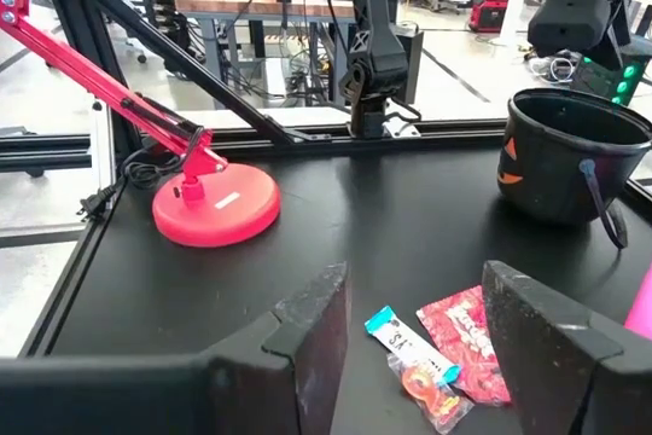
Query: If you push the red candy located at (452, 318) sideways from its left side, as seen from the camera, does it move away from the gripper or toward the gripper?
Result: away from the gripper
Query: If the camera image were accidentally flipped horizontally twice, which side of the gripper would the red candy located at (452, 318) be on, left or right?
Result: right
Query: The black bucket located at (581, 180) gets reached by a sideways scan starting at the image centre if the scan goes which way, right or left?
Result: right
